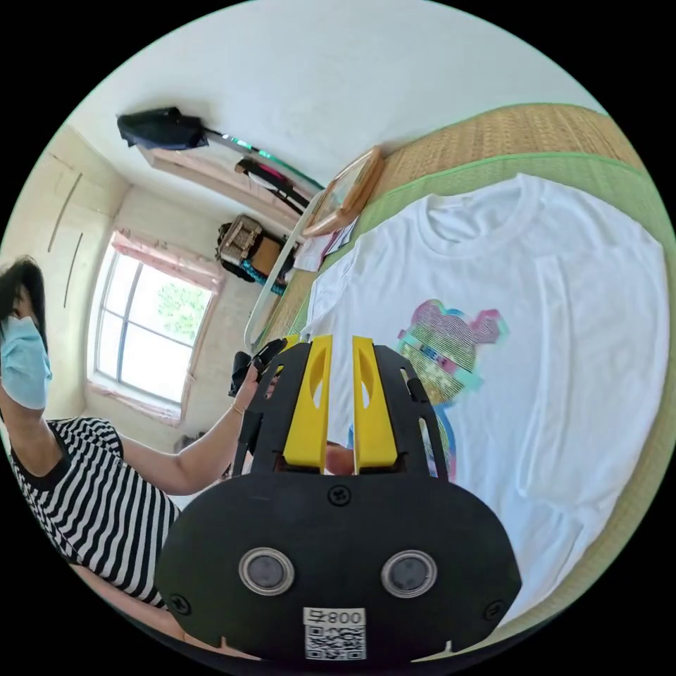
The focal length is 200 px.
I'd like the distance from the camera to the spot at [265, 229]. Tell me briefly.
It's roughly 231.5 centimeters from the lens.
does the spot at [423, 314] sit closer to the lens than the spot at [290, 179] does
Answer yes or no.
Yes
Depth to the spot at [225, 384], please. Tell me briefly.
341.8 centimeters.
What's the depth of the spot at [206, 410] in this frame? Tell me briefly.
Looks like 339.4 centimeters.
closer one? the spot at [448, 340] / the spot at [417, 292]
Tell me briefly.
I'd say the spot at [448, 340].
